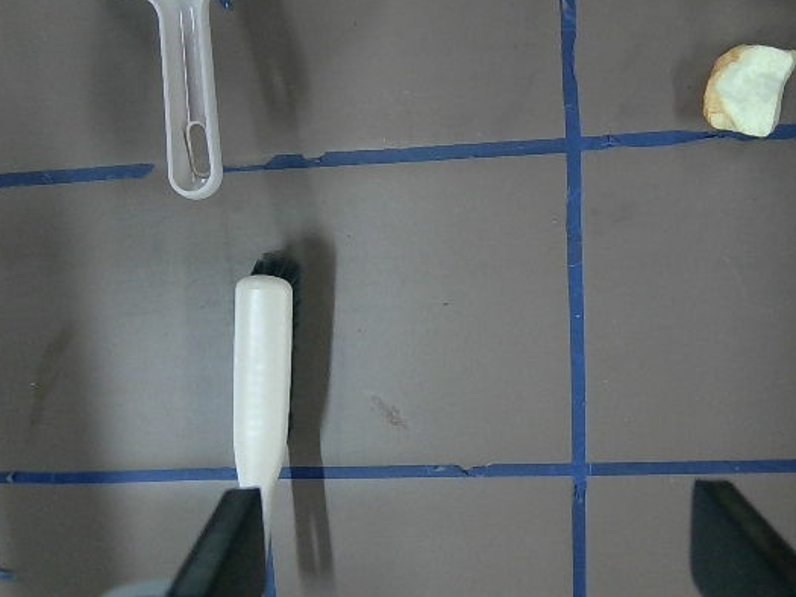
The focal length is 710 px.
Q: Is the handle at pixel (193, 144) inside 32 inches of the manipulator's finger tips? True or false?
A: True.
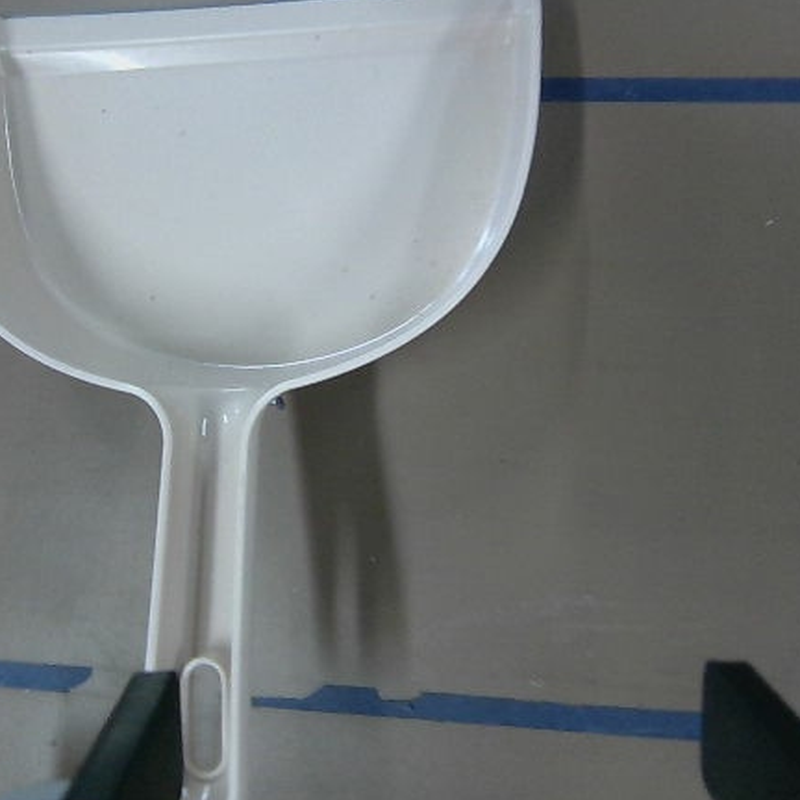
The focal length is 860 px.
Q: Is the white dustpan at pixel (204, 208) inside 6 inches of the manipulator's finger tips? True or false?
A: False.
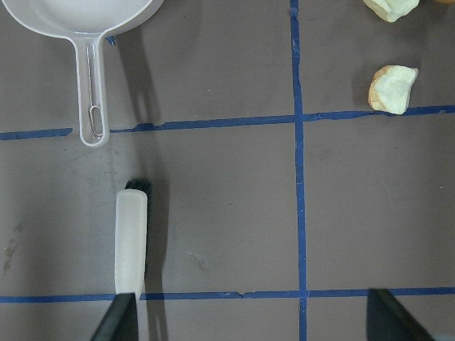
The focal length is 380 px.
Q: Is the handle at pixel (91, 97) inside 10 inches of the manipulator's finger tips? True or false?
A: False.
